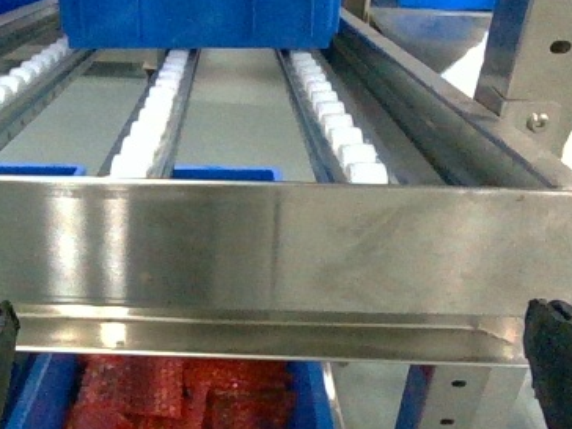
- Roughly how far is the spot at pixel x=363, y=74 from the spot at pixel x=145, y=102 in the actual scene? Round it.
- 28 cm
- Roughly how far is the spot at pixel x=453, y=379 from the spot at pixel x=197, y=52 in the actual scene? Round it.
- 48 cm
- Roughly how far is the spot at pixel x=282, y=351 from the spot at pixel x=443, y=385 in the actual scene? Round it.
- 28 cm
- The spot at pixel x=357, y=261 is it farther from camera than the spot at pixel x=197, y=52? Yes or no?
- no
